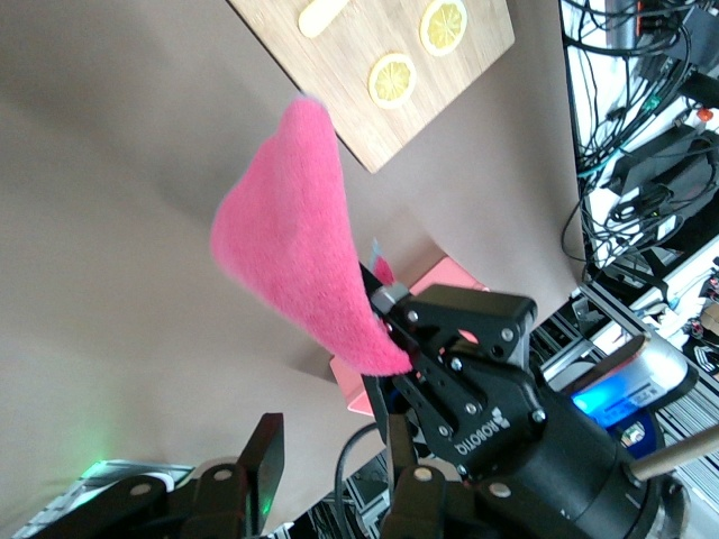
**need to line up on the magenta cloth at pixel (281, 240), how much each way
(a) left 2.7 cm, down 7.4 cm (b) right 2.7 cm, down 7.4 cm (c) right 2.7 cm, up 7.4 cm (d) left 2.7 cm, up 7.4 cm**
(d) left 2.7 cm, up 7.4 cm

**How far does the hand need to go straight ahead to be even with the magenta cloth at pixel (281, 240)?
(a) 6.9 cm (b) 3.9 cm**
(b) 3.9 cm

